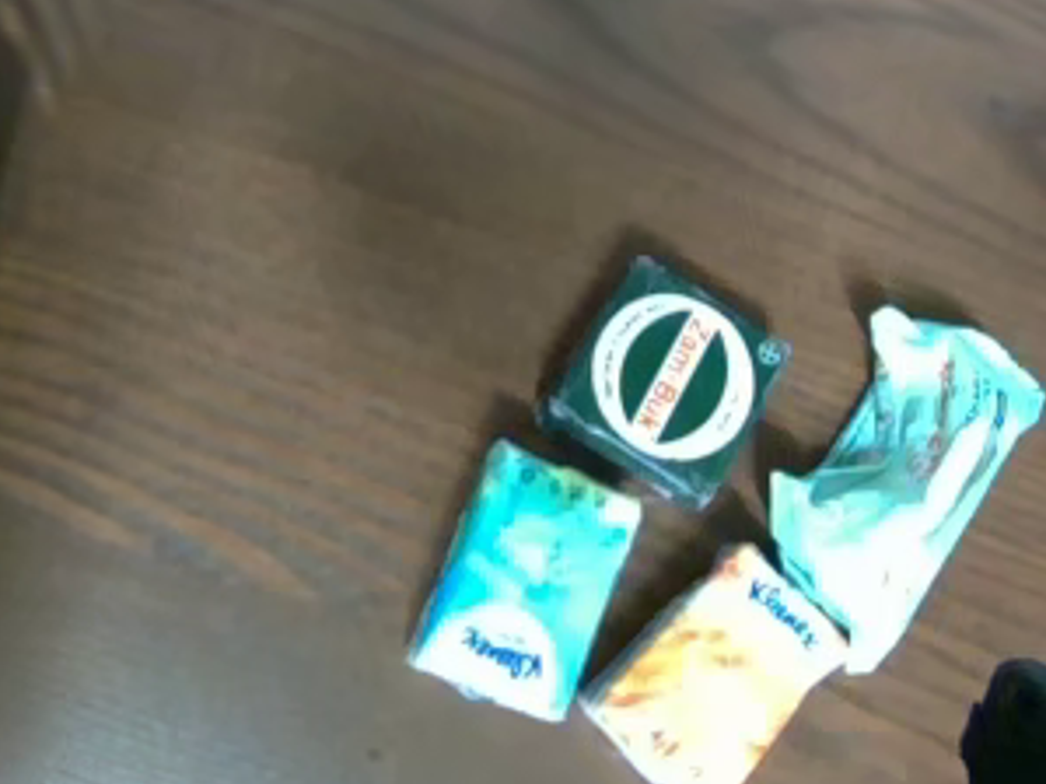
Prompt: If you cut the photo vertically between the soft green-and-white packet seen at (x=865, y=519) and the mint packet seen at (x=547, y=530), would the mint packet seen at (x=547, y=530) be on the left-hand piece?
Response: Yes.

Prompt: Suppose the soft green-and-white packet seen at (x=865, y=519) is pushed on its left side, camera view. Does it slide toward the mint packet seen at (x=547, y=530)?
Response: No.

